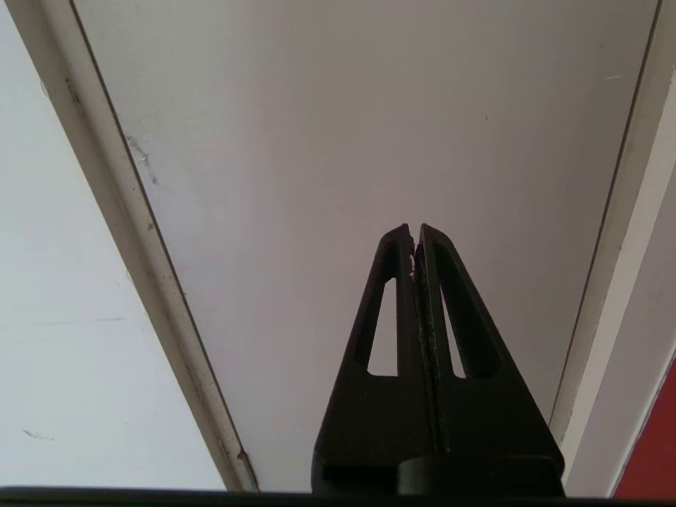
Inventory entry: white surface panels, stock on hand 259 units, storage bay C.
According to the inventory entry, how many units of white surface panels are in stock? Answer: The inventory entry lists 259 units of white surface panels in stock.
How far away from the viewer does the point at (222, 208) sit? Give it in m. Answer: 0.541 metres.
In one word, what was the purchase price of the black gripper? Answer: Unknown
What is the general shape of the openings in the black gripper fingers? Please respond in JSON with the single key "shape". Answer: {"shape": "triangular"}
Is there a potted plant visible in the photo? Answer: No, there is no potted plant visible in the photo.
